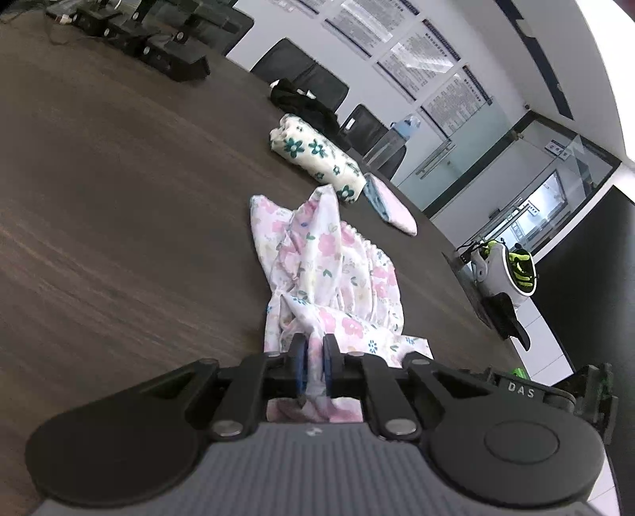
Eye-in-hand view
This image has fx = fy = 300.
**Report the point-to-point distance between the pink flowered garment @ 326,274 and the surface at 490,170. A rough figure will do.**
3.9 m

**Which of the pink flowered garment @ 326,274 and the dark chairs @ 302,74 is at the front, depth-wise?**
the pink flowered garment

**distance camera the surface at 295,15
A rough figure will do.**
2.0 m

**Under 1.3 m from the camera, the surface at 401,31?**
no

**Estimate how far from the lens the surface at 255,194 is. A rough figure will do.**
0.3 m

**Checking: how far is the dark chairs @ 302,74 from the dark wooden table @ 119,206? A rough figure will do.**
1.4 m

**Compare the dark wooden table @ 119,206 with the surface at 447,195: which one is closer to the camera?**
the dark wooden table @ 119,206

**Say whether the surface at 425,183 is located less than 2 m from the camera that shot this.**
no

